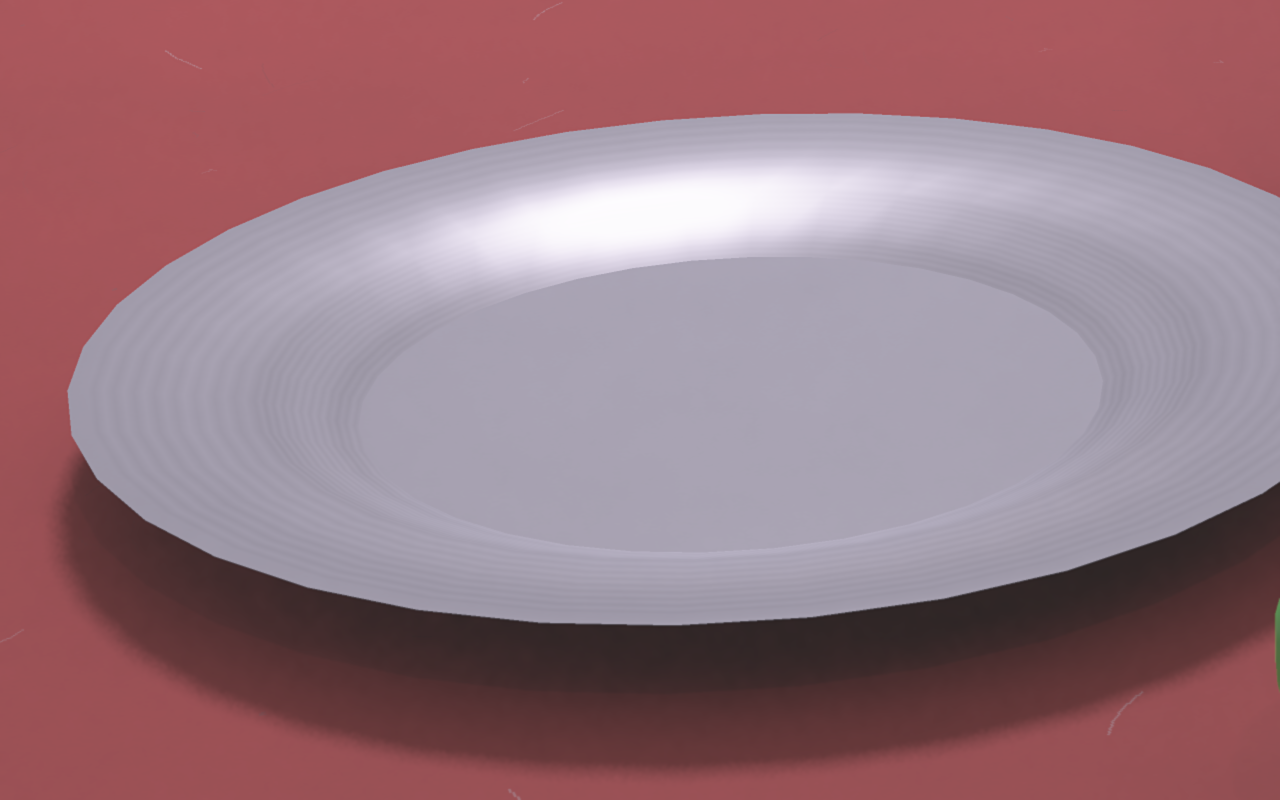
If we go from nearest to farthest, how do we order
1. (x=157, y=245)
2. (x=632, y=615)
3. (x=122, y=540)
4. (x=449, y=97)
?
1. (x=632, y=615)
2. (x=122, y=540)
3. (x=157, y=245)
4. (x=449, y=97)

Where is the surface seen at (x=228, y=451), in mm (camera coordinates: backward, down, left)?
(-539, 8, 60)

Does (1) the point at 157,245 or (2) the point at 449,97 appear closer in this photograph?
(1) the point at 157,245

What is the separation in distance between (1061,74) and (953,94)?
0.023m

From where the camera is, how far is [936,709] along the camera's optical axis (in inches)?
18.73

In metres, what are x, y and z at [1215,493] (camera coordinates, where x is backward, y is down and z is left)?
(-0.497, 0.013, -0.077)

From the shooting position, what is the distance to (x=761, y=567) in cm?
49.2

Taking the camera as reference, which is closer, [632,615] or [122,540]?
[632,615]

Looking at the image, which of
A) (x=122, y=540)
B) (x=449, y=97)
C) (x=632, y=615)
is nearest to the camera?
(x=632, y=615)

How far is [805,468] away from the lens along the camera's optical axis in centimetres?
53.8

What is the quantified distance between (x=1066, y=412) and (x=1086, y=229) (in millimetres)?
60

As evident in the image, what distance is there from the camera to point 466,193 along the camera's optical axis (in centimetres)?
63.1

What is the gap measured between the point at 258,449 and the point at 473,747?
8.4cm

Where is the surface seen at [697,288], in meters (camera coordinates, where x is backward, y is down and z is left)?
(-0.606, -0.018, -0.009)

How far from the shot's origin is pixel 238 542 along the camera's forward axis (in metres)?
0.503

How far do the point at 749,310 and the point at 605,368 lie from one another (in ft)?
0.102

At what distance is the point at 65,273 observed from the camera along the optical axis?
64.4 cm

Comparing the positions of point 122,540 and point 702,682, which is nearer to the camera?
point 702,682

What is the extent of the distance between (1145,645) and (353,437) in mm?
133

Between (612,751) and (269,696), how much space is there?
1.98 inches

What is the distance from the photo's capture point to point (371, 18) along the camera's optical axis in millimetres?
771

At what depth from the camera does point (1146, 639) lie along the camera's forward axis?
1.607ft

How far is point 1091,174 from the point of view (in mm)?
618
